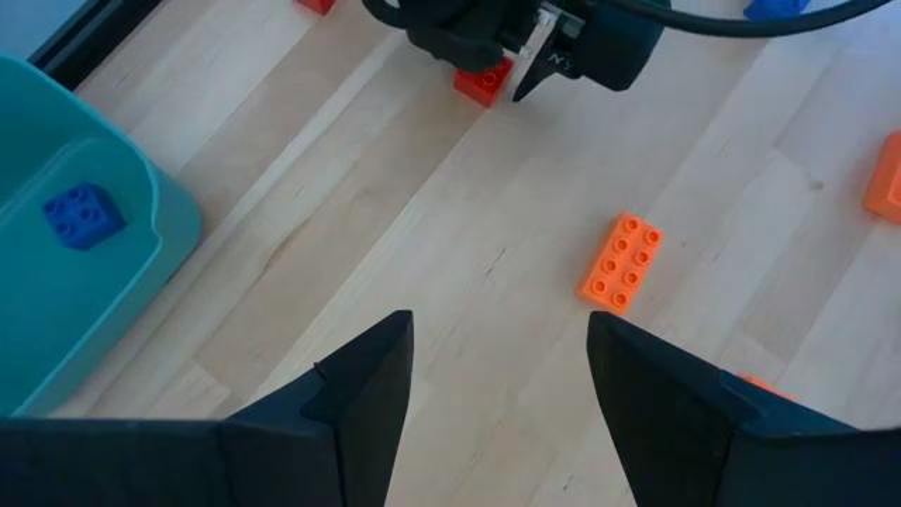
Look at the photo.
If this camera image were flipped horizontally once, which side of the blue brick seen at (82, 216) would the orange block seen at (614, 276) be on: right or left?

left

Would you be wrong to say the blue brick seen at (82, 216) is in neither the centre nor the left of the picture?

yes

